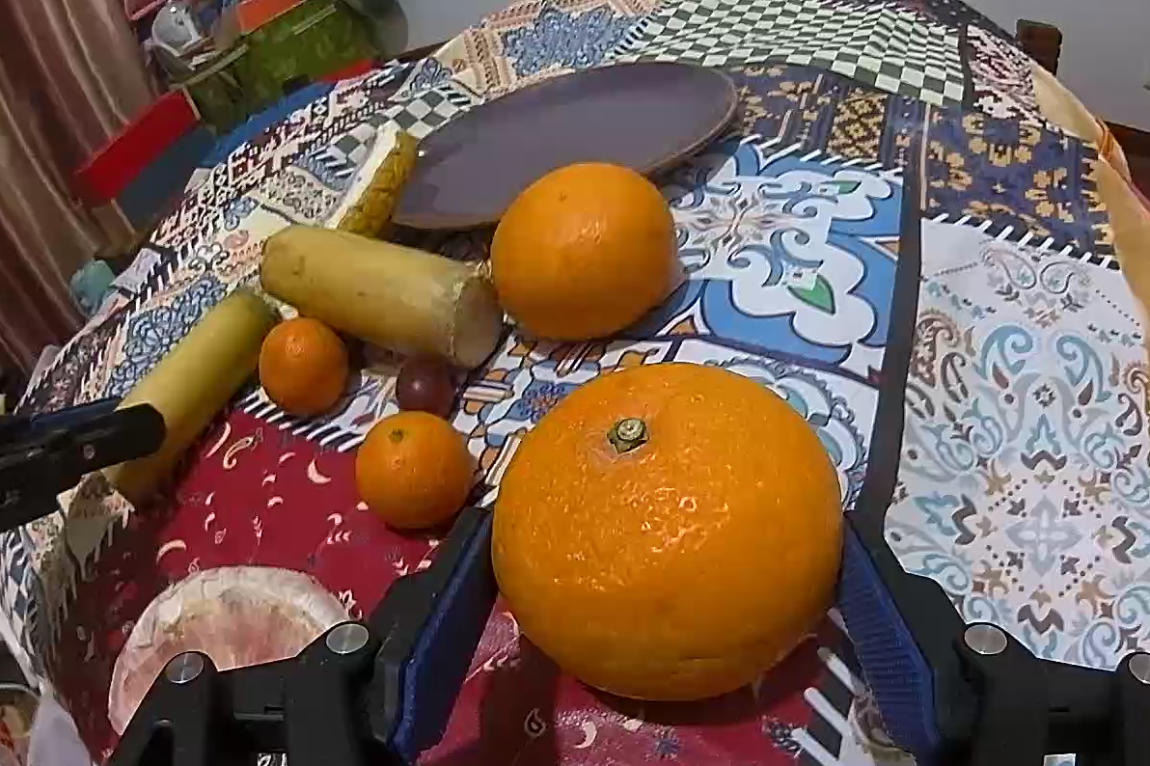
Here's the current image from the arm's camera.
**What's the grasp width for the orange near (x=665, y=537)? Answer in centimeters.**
5.9 centimeters.

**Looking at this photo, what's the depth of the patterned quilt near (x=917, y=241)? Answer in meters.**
0.215 meters.

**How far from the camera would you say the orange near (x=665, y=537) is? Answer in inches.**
3.3 inches.

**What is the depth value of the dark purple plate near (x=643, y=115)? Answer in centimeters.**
30.9 centimeters.

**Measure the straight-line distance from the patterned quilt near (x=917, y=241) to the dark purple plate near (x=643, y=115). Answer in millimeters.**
172 millimeters.

